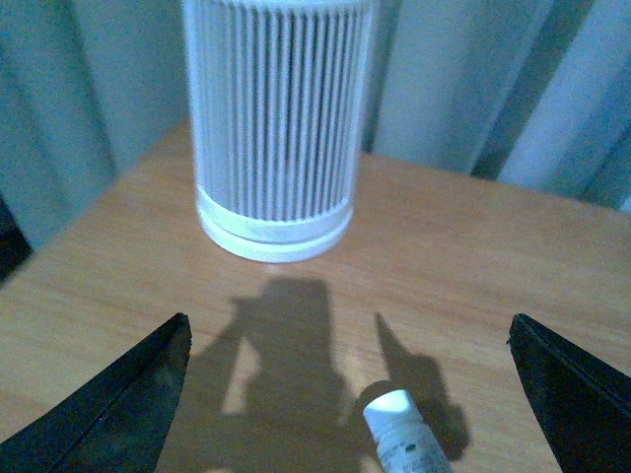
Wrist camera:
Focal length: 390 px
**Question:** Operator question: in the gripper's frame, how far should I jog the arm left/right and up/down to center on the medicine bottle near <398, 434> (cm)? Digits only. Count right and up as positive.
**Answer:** (2.9, -9.2)

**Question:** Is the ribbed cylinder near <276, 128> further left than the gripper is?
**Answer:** Yes

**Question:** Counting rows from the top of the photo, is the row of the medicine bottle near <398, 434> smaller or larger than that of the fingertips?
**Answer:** Larger

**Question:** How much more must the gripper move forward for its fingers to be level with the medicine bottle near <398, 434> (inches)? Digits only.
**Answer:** 1.3

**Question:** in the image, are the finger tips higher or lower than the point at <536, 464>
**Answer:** Higher

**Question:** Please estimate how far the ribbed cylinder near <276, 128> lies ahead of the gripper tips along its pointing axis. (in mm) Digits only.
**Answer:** 143

